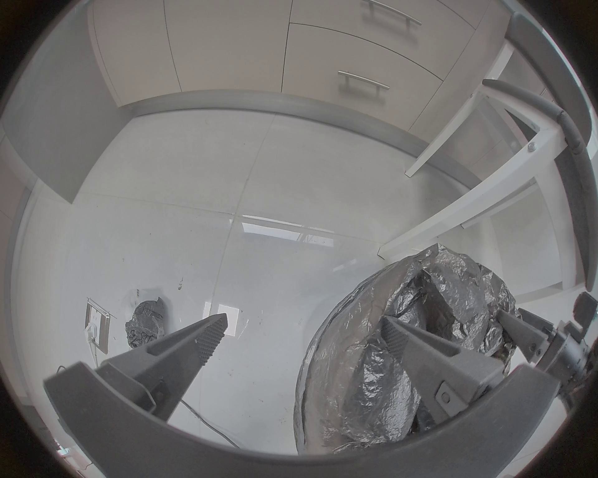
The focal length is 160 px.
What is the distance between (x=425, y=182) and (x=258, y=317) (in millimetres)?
729

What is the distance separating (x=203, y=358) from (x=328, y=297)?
295 mm

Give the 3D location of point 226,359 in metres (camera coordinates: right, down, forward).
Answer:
(-0.143, 0.237, 0.253)

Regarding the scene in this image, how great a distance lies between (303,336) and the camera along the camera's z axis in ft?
0.962

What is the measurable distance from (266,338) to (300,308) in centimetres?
9.0

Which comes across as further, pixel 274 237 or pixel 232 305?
pixel 274 237

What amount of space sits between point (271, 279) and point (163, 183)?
1.352 ft

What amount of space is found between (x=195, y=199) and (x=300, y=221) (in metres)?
0.276

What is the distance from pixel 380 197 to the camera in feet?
1.465

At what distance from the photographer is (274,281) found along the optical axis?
12.75 inches

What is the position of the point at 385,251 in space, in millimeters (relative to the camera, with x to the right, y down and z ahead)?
(207, 30, 356)

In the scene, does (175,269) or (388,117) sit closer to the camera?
(175,269)

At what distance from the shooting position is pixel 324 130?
1.706 ft

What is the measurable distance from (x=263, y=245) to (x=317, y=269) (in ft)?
0.430

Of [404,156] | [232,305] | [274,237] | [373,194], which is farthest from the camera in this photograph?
[404,156]

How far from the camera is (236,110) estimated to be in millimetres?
505

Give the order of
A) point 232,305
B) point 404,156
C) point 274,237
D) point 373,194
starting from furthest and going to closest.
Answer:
point 404,156 > point 373,194 > point 274,237 > point 232,305

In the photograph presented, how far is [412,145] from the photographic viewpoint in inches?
20.12

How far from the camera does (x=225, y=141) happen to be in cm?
43.8

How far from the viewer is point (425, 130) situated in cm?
40.4

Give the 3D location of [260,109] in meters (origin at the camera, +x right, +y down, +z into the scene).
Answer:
(-0.150, -0.509, 0.511)

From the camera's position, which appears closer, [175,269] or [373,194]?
[175,269]

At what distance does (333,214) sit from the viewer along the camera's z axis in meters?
0.400
